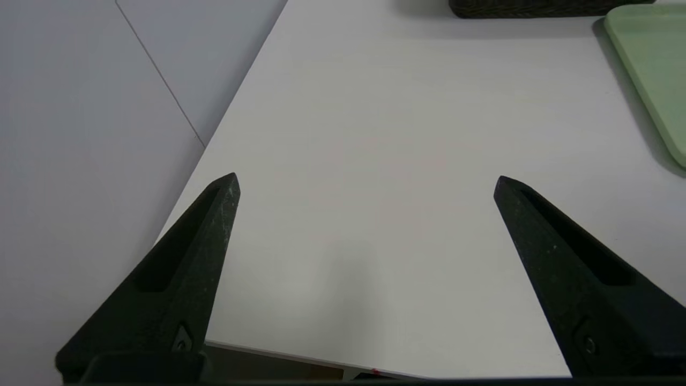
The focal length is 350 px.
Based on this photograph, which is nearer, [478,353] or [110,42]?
[478,353]

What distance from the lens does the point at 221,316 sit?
25.2 cm

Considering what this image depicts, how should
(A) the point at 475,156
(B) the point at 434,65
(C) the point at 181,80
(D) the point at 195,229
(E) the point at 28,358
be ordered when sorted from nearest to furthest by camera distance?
(D) the point at 195,229 < (E) the point at 28,358 < (A) the point at 475,156 < (C) the point at 181,80 < (B) the point at 434,65

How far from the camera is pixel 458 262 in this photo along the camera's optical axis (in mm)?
256

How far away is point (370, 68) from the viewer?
417 millimetres

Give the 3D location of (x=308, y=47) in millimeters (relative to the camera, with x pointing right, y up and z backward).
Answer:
(-46, 198, -463)

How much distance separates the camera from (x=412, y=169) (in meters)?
0.314

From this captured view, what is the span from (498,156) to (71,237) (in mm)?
344

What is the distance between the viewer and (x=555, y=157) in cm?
30.3

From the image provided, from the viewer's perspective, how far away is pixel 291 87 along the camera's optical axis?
0.413 meters

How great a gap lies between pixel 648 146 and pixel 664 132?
16mm

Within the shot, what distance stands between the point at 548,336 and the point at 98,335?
0.244m

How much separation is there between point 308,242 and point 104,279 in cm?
16.0

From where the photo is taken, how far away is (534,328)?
0.222 metres

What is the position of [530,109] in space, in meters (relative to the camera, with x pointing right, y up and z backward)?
(0.189, 0.086, -0.343)

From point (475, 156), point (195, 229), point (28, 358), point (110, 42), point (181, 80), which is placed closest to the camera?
point (195, 229)

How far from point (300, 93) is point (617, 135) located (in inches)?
12.56

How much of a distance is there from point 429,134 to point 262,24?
1.056ft

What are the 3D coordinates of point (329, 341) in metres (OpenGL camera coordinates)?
(-0.008, -0.098, -0.233)

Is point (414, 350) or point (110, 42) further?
point (110, 42)

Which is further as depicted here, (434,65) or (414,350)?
(434,65)

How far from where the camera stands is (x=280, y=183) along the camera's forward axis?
324 mm

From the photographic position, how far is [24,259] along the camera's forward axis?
0.210 m
